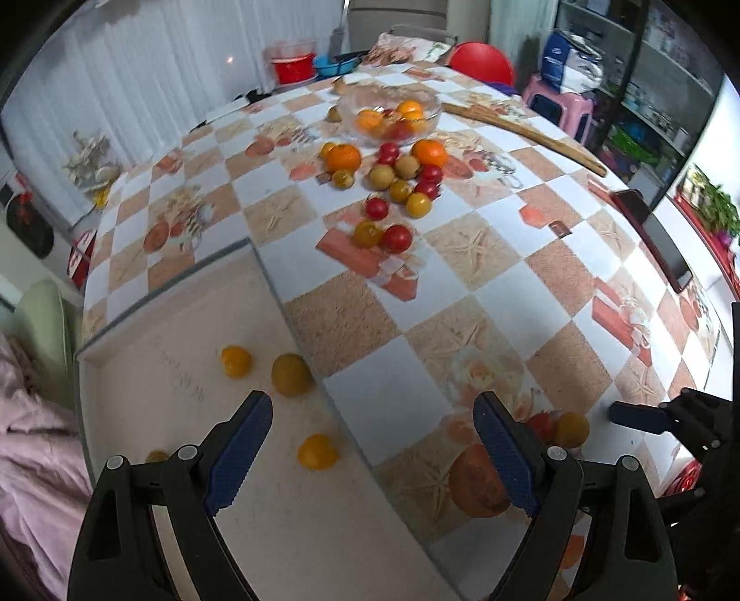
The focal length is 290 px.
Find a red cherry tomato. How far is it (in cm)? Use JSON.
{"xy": [397, 238], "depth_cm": 21.3}
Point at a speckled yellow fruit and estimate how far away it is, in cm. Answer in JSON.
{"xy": [291, 376], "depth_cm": 16.3}
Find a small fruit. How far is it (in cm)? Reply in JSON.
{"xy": [317, 453], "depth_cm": 14.7}
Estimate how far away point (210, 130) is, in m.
0.363
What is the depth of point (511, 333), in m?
0.194
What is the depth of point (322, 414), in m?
0.171
